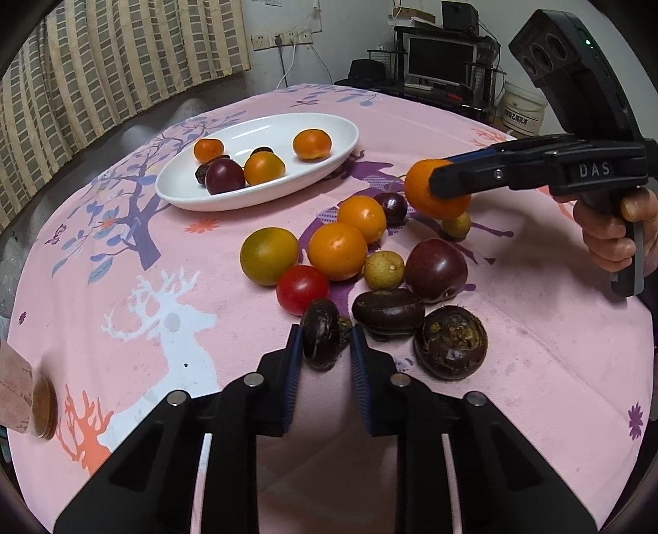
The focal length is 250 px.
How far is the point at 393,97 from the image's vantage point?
448 millimetres

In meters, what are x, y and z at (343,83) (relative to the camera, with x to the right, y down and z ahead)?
(0.096, -0.987, 1.068)

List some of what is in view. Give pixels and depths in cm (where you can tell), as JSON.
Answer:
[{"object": "plum", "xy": [435, 270], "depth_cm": 13.1}, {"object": "dark brown water chestnut", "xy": [323, 339]}, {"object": "red tomato", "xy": [302, 288], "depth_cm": 14.1}]

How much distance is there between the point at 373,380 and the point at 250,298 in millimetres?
110

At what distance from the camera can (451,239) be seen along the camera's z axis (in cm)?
18.6

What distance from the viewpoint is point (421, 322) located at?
122 mm

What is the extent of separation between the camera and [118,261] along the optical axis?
20.4cm

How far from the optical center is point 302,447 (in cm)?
10.3

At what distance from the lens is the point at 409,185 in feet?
0.476

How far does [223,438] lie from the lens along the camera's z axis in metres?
0.050

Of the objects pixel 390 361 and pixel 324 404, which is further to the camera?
pixel 324 404

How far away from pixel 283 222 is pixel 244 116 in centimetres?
44.2

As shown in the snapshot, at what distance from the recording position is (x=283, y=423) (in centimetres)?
6.5

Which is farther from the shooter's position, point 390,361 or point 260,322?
point 260,322

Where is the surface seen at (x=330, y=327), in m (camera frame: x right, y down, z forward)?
(0.002, 0.025, 0.112)

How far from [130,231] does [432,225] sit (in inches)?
12.86

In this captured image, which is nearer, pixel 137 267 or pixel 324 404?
pixel 324 404

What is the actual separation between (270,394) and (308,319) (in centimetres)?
4.7
